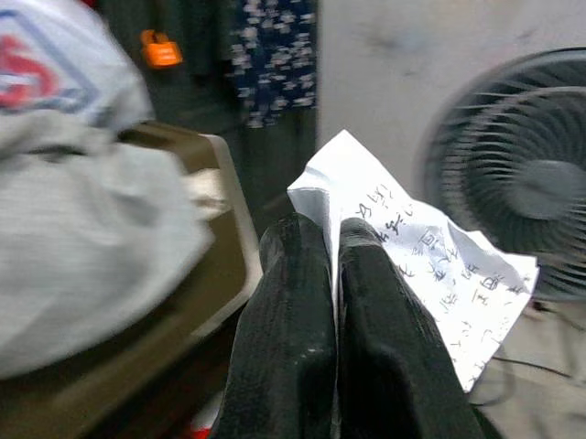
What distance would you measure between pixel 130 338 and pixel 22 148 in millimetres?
184

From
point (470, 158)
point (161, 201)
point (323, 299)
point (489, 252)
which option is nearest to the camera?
point (323, 299)

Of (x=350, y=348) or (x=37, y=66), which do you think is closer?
(x=350, y=348)

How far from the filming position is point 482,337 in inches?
4.93

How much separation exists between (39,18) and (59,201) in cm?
24.1

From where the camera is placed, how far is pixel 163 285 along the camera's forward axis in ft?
1.050

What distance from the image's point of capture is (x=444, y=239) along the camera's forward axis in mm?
123

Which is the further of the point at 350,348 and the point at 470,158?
the point at 470,158

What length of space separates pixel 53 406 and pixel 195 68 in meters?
0.826

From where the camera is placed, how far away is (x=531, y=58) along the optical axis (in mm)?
361

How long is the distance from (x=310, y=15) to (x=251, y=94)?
0.383 metres

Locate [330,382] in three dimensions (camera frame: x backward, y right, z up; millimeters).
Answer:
(-60, 6, -27)

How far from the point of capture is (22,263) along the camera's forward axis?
0.826 ft

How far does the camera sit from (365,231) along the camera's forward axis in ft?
0.286

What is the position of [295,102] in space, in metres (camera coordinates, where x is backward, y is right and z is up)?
(-1.226, 0.012, 0.370)

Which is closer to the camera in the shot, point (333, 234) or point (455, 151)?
point (333, 234)

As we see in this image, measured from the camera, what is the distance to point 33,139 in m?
0.295

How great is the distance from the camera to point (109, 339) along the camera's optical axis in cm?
32.9

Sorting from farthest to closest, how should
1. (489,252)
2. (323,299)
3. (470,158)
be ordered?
1. (470,158)
2. (489,252)
3. (323,299)

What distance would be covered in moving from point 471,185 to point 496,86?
107mm

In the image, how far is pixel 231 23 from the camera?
88.9 centimetres

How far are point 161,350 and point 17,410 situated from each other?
11.7 centimetres

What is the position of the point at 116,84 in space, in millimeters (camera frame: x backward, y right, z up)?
(-442, -206, 155)
